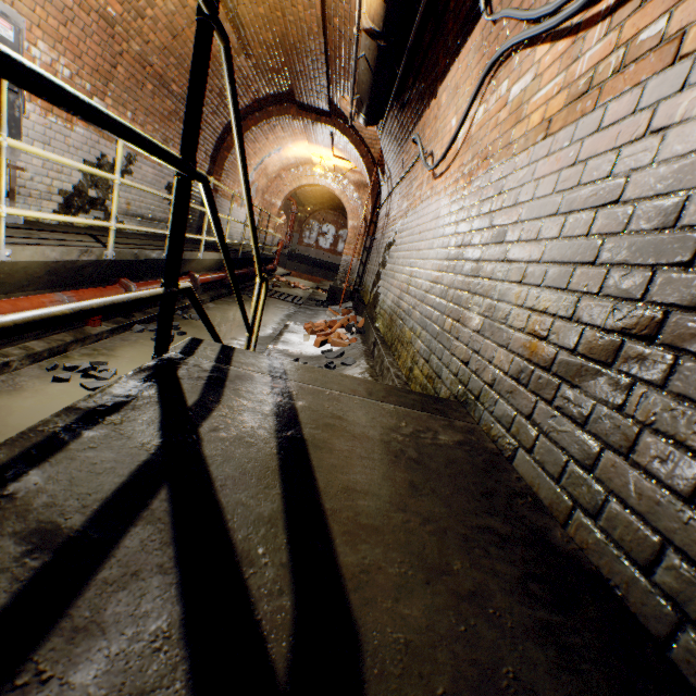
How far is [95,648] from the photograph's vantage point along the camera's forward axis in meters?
0.45

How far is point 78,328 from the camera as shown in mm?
3668

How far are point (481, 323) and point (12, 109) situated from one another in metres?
4.85

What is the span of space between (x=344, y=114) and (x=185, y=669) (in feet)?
32.5

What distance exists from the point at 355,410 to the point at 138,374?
2.58 feet

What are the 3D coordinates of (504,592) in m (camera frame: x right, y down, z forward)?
(0.32, 0.50, 0.71)

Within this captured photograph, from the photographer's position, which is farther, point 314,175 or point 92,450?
point 314,175

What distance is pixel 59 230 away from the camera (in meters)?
4.16

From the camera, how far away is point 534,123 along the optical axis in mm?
1699

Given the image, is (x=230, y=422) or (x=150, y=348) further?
(x=150, y=348)

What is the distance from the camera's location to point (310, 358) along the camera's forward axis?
15.1ft

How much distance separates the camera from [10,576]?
50cm

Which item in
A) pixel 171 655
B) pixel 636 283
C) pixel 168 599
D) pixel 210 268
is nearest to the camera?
pixel 171 655

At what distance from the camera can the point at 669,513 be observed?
0.72 meters

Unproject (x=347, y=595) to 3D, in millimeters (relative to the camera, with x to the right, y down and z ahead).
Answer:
(-1, 437, 614)

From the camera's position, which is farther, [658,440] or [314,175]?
[314,175]

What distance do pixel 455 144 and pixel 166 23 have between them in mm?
5005

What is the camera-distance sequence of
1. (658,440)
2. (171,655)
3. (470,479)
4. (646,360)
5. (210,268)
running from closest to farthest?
1. (171,655)
2. (658,440)
3. (646,360)
4. (470,479)
5. (210,268)

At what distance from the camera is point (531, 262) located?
1463 mm

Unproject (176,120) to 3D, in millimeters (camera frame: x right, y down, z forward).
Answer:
(-3290, -4376, 6684)

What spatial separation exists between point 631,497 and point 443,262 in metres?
2.15

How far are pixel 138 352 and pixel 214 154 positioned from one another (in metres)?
7.09

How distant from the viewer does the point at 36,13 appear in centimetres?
365
